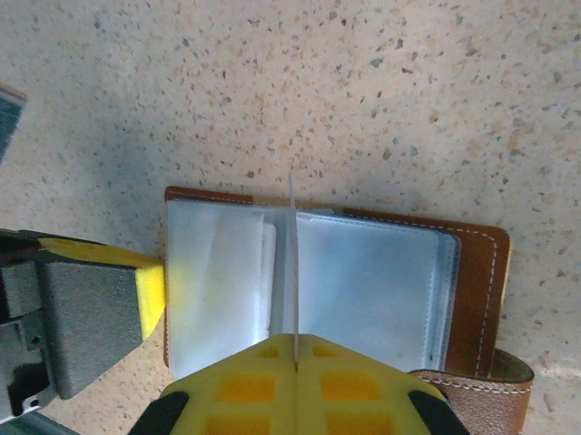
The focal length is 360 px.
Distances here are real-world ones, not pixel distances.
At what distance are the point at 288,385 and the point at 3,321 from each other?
11.8cm

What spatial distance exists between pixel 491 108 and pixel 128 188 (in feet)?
0.611

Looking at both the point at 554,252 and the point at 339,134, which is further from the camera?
the point at 339,134

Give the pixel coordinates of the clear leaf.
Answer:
[294, 258]

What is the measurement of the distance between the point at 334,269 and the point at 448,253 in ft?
0.134

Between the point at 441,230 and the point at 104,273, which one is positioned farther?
the point at 104,273

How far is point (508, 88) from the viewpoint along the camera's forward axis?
11.3 cm

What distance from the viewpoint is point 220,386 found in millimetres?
68

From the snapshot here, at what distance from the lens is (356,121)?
138 mm

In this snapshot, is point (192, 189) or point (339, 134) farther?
point (192, 189)

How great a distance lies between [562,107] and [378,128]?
2.24 inches

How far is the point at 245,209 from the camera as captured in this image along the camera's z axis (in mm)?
153

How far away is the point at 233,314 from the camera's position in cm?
16.1

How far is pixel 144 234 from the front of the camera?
20.5 centimetres

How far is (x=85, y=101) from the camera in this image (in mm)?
217

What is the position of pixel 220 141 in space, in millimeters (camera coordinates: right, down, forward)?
(-34, -38, 171)

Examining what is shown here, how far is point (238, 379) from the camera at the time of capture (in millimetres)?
71

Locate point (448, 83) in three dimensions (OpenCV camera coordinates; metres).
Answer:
(0.054, -0.047, 0.121)
